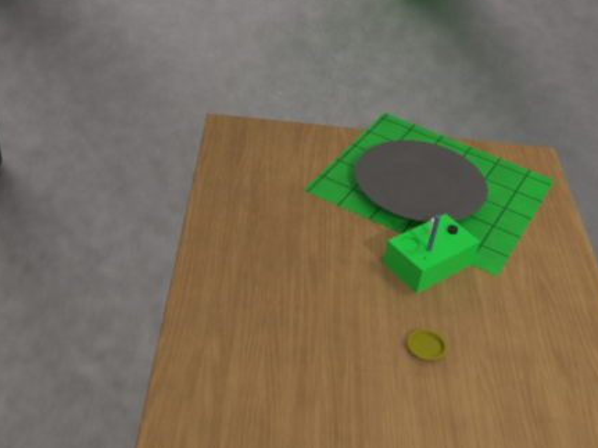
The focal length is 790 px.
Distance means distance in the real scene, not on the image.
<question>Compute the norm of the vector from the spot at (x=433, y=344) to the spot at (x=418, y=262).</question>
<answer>approximately 12.5 centimeters</answer>
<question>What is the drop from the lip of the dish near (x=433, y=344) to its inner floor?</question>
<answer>approximately 0.6 centimeters</answer>
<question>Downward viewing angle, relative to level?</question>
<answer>approximately 40°</answer>
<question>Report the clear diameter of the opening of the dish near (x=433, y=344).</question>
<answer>approximately 4.6 centimeters</answer>
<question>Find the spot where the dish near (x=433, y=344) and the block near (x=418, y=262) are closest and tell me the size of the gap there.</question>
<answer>approximately 7.7 centimeters</answer>
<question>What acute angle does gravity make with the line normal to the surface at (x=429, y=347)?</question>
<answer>approximately 0°</answer>
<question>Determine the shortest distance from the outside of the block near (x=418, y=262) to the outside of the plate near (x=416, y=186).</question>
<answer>approximately 1.3 centimeters</answer>
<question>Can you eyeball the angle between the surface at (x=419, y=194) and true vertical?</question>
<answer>approximately 90°</answer>
